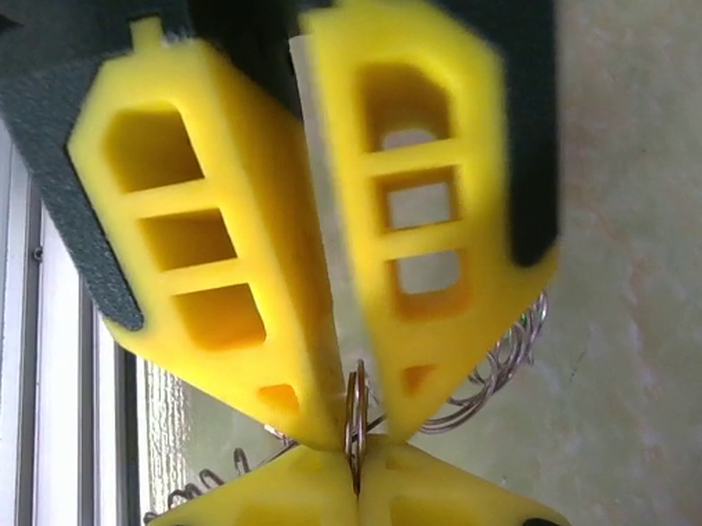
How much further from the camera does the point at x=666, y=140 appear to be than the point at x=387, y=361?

around 24.5 centimeters

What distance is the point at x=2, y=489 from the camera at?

around 26.0 centimeters

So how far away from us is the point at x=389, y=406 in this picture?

around 7.7 centimeters

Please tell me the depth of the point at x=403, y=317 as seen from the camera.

around 7.1 centimeters

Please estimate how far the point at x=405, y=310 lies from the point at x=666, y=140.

around 31.5 centimeters

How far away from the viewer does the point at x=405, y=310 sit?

around 7.2 centimeters

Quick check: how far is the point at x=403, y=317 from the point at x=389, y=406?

around 1.4 centimeters

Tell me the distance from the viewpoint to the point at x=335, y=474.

around 7.7 centimeters

